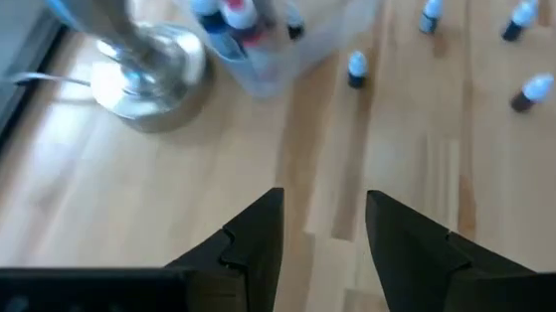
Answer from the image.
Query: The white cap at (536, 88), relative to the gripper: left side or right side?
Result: Right.
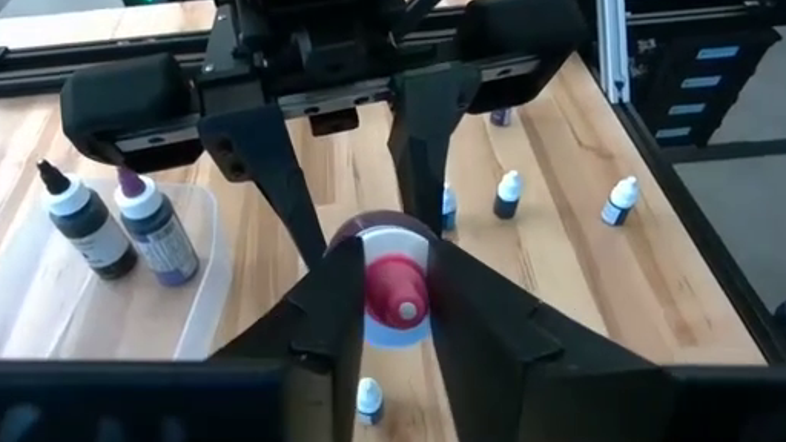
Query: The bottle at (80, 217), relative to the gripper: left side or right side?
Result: Left.
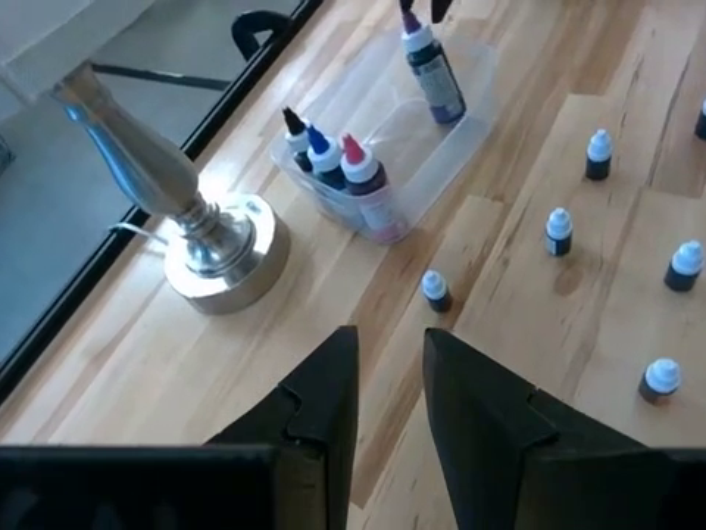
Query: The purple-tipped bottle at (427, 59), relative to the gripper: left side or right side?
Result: Right.
